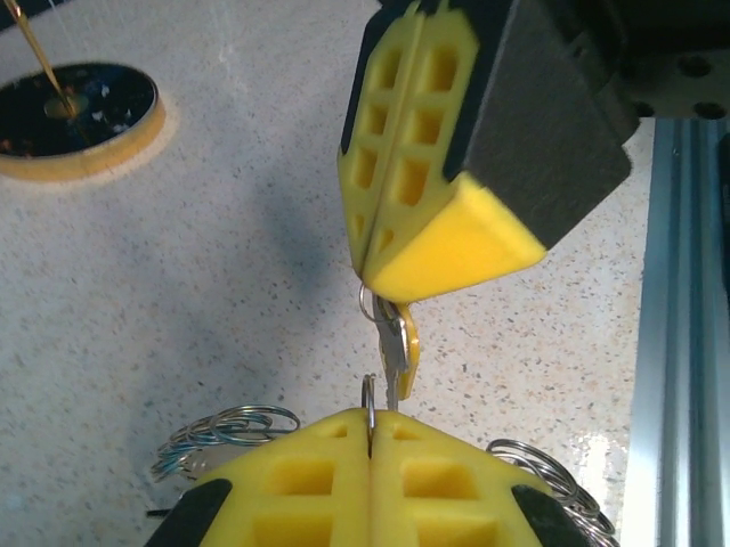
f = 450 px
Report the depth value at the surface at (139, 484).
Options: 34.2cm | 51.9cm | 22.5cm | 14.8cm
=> 22.5cm
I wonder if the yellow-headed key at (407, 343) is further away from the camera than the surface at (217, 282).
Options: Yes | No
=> No
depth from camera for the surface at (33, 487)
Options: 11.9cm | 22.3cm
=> 22.3cm
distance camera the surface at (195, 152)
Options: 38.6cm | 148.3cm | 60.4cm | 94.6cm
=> 38.6cm
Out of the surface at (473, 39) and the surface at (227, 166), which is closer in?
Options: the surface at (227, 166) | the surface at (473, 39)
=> the surface at (473, 39)
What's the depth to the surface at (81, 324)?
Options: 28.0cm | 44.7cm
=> 28.0cm
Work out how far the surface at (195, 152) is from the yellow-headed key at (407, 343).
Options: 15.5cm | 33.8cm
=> 33.8cm
